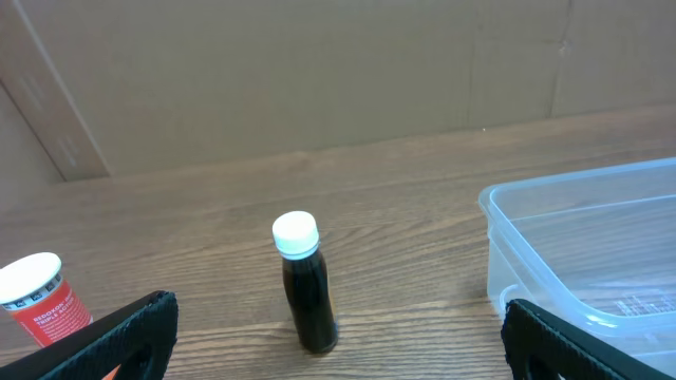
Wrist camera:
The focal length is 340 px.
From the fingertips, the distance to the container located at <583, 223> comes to 28.1cm.
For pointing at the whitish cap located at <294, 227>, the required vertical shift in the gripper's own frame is down.
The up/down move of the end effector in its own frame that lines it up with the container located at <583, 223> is 7.8cm down.
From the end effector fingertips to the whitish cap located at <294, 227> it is 13.9cm.
